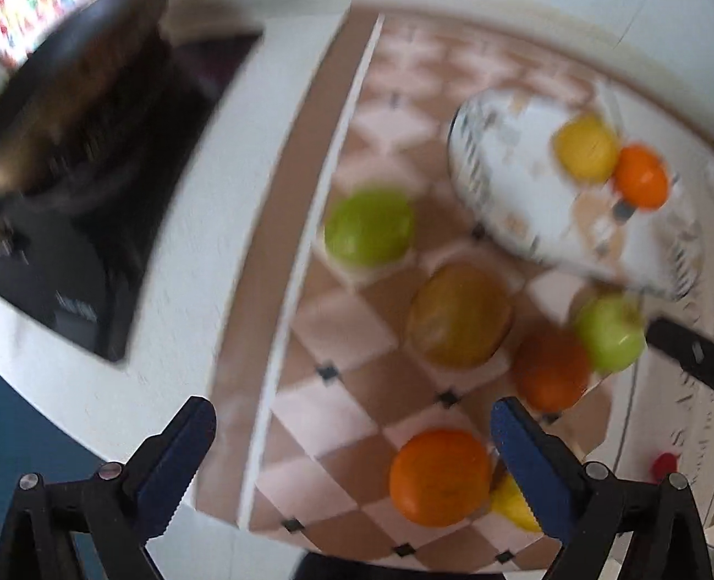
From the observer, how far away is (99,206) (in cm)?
26.1

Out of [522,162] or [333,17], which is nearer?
[522,162]

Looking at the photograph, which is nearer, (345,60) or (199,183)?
(199,183)

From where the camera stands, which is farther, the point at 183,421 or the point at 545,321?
the point at 545,321

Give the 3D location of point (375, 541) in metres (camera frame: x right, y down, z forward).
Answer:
(0.014, 0.177, 0.190)

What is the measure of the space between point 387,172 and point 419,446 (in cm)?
19.6

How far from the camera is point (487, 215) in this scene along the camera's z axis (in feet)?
0.712

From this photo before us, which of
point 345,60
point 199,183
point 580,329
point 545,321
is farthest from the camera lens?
point 345,60

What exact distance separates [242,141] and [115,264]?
0.160 m

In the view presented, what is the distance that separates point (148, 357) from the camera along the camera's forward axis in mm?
228

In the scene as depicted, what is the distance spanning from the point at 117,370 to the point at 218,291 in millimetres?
120

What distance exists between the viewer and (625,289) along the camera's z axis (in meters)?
0.218

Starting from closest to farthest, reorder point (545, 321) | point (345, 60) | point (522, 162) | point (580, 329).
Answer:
1. point (580, 329)
2. point (545, 321)
3. point (522, 162)
4. point (345, 60)

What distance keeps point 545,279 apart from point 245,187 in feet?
0.807

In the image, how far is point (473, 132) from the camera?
0.776ft

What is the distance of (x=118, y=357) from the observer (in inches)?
8.92

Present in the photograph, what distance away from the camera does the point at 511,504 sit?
0.160 m

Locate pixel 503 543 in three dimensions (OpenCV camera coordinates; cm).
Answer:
(11.1, 18.8, 18.2)

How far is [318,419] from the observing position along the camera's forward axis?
0.213 meters

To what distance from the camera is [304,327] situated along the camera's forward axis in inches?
8.96

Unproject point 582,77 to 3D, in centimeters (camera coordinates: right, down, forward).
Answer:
(26.8, -25.4, 27.3)

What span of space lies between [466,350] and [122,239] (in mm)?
293

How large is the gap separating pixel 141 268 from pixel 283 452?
0.620 ft
